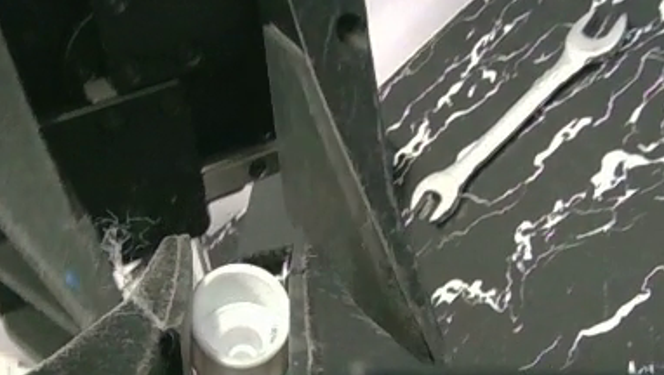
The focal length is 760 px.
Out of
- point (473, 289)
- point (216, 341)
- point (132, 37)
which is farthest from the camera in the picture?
point (473, 289)

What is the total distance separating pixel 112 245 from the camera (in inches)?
7.50

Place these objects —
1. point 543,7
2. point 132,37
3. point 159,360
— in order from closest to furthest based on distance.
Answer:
point 159,360 → point 132,37 → point 543,7

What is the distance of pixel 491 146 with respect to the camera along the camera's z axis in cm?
62.3

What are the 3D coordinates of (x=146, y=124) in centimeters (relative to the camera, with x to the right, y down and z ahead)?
(-4.5, -1.5, 18.0)

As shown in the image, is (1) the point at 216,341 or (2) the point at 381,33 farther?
(2) the point at 381,33

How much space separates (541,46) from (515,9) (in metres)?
0.06

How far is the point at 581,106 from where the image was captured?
1.939ft

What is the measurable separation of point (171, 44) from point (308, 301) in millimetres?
90

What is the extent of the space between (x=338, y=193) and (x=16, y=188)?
0.07 metres

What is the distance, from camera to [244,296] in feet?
0.43

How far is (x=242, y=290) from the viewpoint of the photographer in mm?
132

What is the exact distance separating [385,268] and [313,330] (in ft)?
0.22

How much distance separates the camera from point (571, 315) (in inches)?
20.27

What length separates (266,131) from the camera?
204mm

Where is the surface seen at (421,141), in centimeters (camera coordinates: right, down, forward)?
(7.9, -4.2, 68.3)

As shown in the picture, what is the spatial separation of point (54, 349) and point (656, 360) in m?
0.39

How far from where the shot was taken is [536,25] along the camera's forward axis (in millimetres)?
663

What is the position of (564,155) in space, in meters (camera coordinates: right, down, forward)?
(0.174, -0.024, 0.579)

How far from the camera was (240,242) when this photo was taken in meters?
0.74

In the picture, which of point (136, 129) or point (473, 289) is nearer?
point (136, 129)

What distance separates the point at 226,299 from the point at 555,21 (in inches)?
22.97

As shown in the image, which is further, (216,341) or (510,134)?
(510,134)
